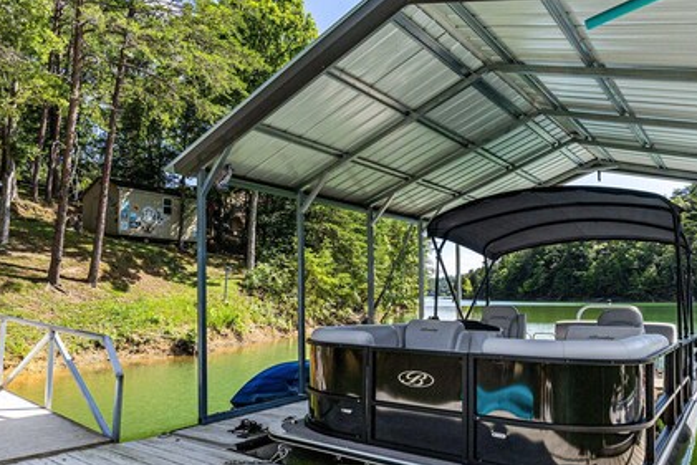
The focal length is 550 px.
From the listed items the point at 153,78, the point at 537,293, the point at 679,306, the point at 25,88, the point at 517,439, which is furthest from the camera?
the point at 537,293

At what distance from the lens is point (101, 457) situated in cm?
433

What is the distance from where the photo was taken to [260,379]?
680 cm

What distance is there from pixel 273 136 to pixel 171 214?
59.7 ft

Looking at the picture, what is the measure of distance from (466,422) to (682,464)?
2629mm

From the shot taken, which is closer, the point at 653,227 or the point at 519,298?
the point at 653,227

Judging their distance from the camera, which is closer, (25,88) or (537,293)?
(25,88)

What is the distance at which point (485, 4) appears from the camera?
439 cm

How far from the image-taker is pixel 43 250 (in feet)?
53.6

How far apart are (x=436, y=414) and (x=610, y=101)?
415cm

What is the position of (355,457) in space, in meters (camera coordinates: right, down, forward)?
(0.04, 1.59, 3.79)

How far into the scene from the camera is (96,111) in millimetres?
15419

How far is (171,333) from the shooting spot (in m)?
13.1

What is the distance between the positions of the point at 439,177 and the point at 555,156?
6.47ft

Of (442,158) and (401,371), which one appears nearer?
(401,371)

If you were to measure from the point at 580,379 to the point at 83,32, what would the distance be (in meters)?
14.9

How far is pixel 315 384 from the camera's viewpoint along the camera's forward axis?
171 inches

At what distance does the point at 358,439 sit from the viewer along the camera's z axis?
3975 millimetres

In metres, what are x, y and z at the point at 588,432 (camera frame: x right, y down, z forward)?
(1.37, 1.15, 3.14)

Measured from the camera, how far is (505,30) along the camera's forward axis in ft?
15.7

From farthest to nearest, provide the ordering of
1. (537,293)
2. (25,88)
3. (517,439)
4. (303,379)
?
(537,293) → (25,88) → (303,379) → (517,439)

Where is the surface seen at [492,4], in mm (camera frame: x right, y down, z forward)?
(1076, -1707, 4342)

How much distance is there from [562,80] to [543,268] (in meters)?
22.0
